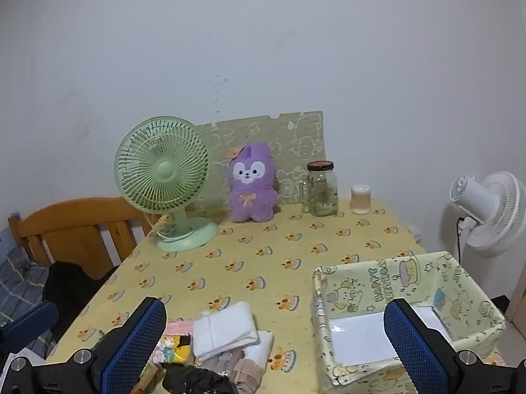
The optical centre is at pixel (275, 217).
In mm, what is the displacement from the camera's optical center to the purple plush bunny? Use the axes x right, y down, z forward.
(-54, -72, 701)
